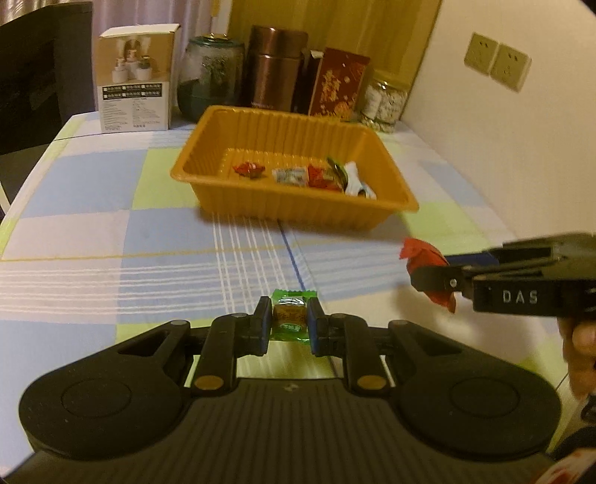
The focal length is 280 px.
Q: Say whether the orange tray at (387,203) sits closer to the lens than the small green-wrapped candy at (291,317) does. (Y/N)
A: N
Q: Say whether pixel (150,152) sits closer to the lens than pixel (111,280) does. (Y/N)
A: N
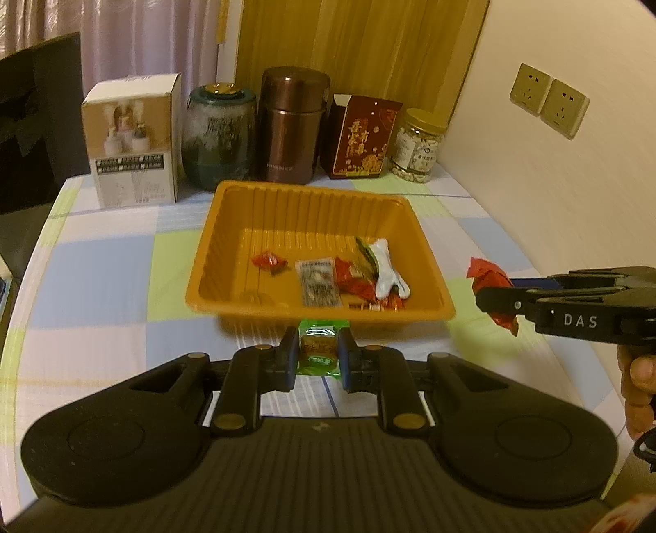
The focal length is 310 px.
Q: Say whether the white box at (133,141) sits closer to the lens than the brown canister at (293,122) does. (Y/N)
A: Y
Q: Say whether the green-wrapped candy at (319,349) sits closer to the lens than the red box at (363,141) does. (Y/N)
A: Y
